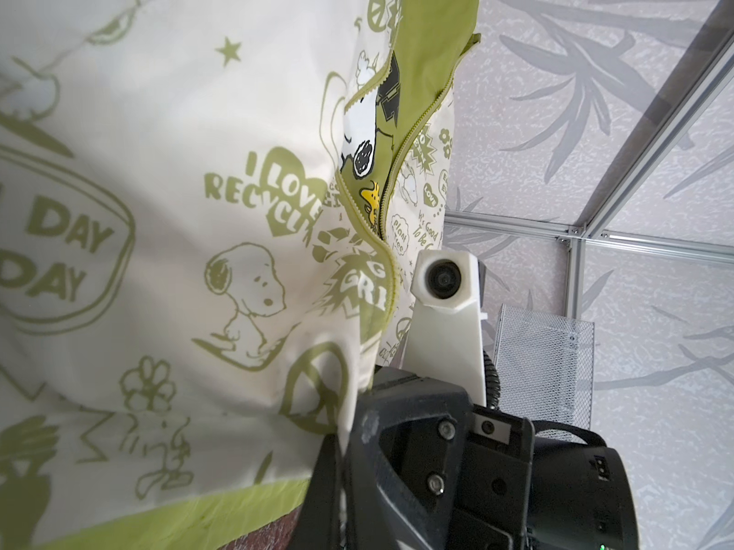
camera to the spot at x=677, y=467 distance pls 0.673 meters
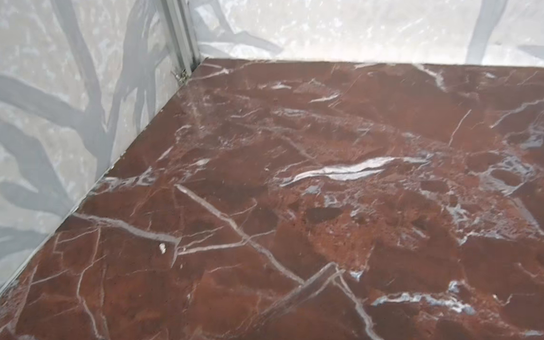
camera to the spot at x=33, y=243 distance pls 0.304 meters
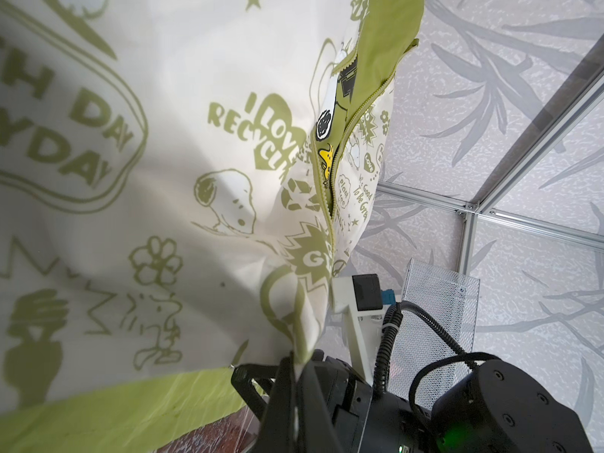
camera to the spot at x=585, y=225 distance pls 0.775 meters
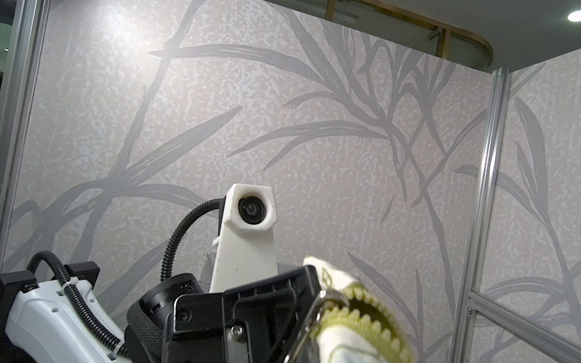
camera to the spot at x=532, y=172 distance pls 0.667 meters
